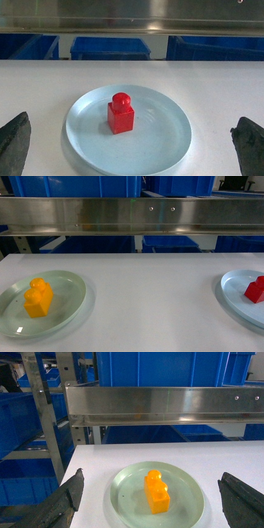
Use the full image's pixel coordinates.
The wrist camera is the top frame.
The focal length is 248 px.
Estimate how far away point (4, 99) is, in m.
0.42
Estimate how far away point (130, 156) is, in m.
0.33
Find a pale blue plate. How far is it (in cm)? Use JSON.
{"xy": [160, 145], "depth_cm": 34.5}
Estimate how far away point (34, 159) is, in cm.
32.0
